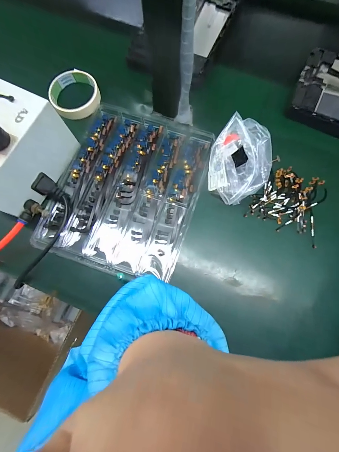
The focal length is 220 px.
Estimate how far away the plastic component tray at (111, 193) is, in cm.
35.7
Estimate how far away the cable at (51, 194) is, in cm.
33.1
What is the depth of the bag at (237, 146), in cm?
33.9
